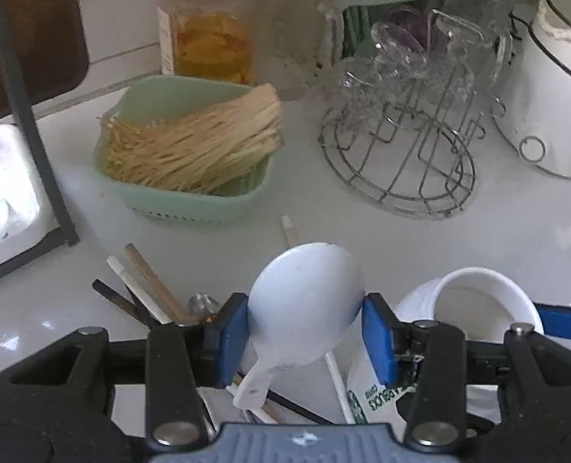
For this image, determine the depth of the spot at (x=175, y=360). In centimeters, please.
8.7 centimeters

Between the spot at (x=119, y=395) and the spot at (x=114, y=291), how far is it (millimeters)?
80 millimeters

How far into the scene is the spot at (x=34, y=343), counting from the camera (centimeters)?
27.7 centimeters

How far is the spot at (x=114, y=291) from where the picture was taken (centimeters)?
31.2 centimeters

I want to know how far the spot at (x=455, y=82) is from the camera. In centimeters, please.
40.8 centimeters

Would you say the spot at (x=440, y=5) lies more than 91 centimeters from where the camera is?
no

